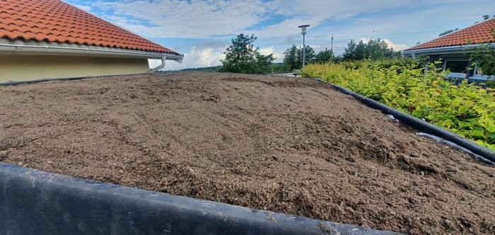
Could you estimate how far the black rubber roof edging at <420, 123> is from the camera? Approximately 3.713 m.
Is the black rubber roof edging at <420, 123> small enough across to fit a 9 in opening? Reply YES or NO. YES.
